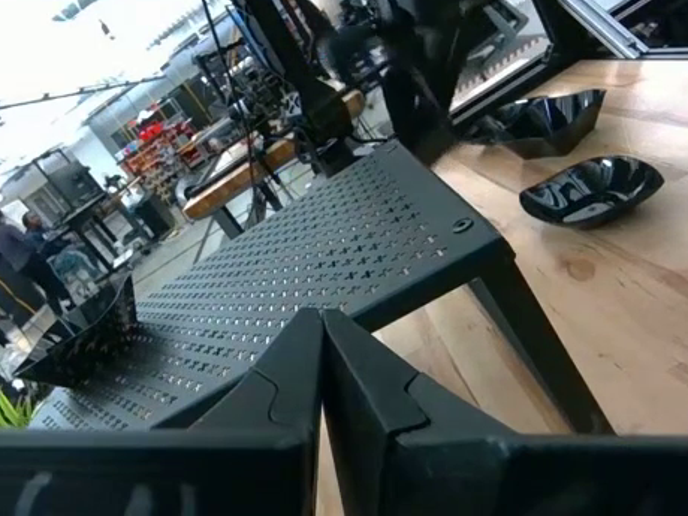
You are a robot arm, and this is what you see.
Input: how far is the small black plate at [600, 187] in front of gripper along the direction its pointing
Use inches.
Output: 10.7 in.
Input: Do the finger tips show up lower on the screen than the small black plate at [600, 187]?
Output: Yes.
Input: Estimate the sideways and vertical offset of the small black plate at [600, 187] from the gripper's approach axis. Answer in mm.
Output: Right 235 mm, down 25 mm.
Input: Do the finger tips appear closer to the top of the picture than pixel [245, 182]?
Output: No.
